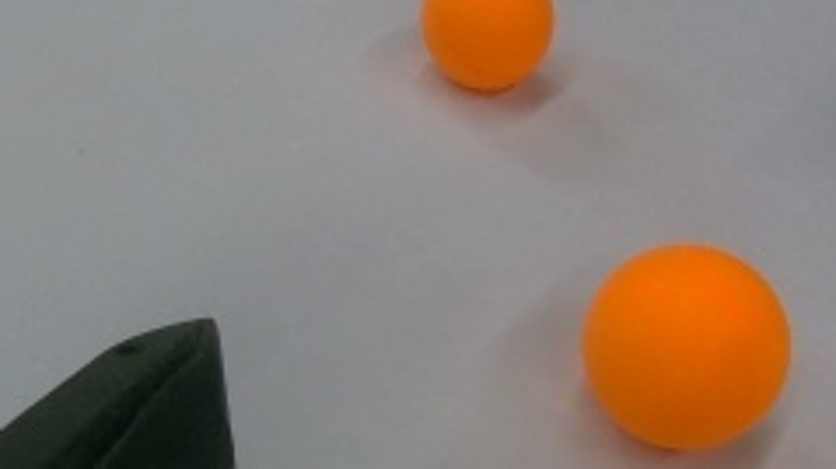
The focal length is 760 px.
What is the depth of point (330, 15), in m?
0.257
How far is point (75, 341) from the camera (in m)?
0.159
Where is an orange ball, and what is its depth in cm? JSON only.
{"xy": [687, 320], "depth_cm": 13.4}
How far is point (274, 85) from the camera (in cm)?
22.7
